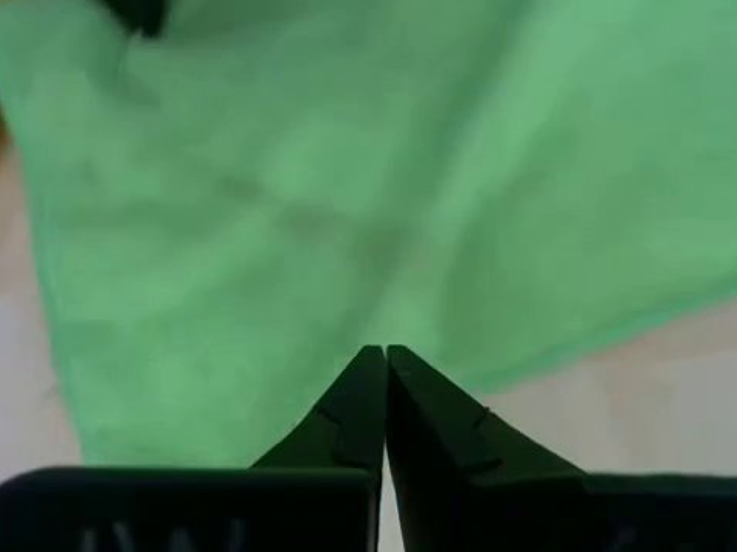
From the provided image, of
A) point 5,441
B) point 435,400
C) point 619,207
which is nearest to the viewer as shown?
point 435,400

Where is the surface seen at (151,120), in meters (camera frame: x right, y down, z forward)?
(-0.082, -0.059, 0.185)

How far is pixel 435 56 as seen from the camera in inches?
6.76

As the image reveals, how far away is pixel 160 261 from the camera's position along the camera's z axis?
0.177 meters

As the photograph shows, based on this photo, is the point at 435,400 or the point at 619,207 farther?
the point at 619,207

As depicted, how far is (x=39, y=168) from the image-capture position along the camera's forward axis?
0.191 meters

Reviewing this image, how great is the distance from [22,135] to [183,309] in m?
0.104

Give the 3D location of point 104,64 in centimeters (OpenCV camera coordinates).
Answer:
(-10.4, -8.3, 19.1)

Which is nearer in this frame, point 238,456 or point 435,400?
point 435,400

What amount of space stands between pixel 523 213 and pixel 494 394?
0.059 metres

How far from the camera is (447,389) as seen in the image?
0.081m

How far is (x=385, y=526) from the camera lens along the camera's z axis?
162 mm

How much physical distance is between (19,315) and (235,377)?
0.100 metres

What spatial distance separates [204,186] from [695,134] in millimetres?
161

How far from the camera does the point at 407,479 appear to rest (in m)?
0.081

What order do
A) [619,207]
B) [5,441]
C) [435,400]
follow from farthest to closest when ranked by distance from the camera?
[5,441], [619,207], [435,400]

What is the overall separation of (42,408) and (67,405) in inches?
0.49

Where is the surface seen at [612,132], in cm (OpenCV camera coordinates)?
(7.7, -4.5, 16.4)

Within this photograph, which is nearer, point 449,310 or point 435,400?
point 435,400

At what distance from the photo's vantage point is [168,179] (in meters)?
0.180

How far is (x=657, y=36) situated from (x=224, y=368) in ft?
0.583

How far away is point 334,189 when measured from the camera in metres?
0.169

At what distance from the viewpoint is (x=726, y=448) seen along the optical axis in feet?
0.494
